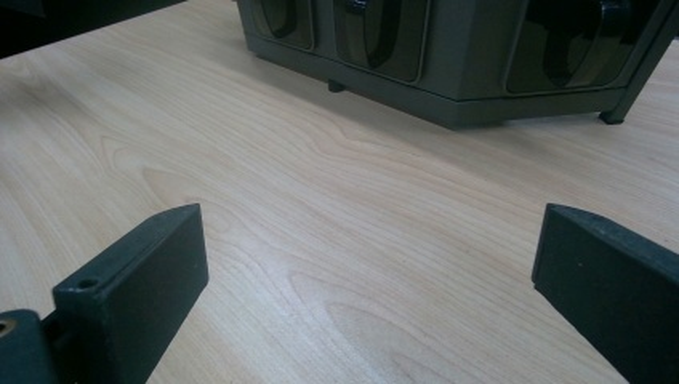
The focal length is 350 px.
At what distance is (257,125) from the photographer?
30.4cm

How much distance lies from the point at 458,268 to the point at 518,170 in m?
0.10

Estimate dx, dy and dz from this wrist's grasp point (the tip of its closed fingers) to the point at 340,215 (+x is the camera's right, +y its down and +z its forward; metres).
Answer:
(-0.007, 0.006, 0.114)

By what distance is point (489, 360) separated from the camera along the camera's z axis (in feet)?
0.52

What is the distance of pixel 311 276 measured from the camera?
0.20m

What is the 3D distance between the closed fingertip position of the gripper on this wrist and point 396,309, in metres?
0.09

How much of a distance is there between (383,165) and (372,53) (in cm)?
8.5

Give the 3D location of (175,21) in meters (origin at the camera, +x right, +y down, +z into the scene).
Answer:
(-0.236, -0.250, 0.502)

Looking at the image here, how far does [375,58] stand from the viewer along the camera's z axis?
265 mm

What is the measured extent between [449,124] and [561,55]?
0.286 ft

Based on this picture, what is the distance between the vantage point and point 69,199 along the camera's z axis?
249 millimetres

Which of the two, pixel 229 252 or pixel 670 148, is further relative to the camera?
pixel 670 148

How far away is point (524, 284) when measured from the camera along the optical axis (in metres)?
0.19

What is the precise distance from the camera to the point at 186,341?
0.17 metres

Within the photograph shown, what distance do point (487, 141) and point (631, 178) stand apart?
9.6 centimetres

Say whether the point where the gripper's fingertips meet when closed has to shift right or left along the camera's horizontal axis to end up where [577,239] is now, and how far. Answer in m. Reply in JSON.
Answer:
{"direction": "right", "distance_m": 0.046}

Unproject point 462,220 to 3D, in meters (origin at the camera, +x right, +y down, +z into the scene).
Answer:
(0.078, 0.017, 0.219)

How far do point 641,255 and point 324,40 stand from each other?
288mm

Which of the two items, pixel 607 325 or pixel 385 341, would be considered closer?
pixel 607 325

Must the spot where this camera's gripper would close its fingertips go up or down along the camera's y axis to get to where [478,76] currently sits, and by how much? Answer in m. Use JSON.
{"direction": "up", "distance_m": 0.090}

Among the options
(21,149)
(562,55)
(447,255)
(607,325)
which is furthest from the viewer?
(21,149)

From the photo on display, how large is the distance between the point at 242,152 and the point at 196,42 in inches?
10.05

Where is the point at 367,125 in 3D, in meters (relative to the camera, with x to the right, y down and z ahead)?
(0.025, -0.058, 0.296)

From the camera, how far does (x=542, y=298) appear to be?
0.18m

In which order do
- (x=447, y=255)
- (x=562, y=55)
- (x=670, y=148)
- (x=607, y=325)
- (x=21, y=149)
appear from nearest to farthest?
(x=607, y=325)
(x=447, y=255)
(x=562, y=55)
(x=670, y=148)
(x=21, y=149)

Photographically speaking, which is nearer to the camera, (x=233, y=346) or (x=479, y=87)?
(x=233, y=346)

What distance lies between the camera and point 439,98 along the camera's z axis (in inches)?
10.29
